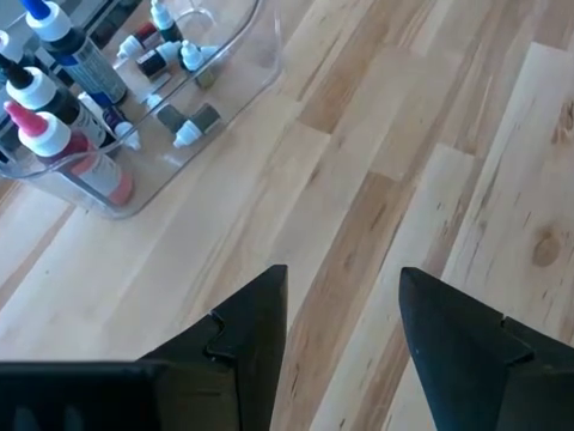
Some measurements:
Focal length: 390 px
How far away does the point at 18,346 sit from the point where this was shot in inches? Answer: about 12.6 inches
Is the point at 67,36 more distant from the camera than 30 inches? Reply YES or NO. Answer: NO
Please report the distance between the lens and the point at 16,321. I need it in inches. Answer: about 12.9 inches
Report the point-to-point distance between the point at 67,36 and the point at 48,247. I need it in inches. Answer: about 6.9 inches
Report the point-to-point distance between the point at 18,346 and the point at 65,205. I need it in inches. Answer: about 4.8 inches
